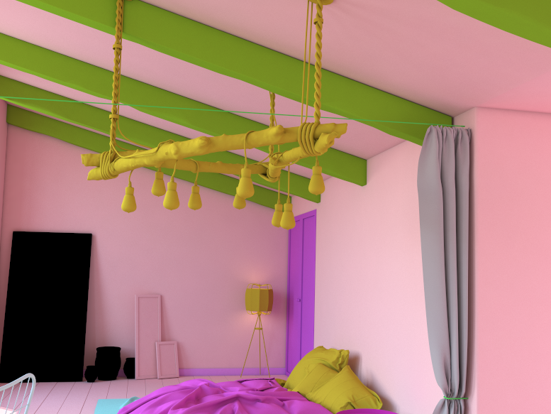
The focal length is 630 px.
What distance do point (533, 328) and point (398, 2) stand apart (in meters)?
2.63

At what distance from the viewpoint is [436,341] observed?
15.2ft

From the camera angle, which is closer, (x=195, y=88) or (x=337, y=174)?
(x=195, y=88)

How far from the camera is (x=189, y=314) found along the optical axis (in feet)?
33.0

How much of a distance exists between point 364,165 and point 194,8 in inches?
122

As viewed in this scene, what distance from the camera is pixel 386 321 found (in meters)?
6.22

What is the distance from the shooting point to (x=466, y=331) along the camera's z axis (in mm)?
4570

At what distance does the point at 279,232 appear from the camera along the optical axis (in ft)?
34.5

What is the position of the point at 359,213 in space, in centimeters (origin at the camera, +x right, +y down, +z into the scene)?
(96, 7, 715)

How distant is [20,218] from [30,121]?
4.88 ft

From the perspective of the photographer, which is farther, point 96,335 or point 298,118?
point 96,335

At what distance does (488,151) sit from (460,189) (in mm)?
362

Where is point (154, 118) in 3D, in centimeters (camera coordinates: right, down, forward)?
(-151, -111, 792)

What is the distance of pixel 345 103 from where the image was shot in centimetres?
488

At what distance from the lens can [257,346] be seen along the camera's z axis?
10.2 metres

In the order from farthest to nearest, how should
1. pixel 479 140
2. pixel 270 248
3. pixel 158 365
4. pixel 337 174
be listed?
pixel 270 248, pixel 158 365, pixel 337 174, pixel 479 140

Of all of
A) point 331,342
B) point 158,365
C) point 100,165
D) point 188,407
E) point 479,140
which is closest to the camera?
point 100,165

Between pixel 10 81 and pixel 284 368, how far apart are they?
593cm

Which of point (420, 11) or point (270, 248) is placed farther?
point (270, 248)

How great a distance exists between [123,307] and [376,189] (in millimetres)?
5010

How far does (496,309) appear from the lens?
4.62 meters

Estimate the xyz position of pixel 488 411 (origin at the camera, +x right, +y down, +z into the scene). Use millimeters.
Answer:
(1553, 1485, 4524)

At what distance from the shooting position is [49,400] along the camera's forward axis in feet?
25.7
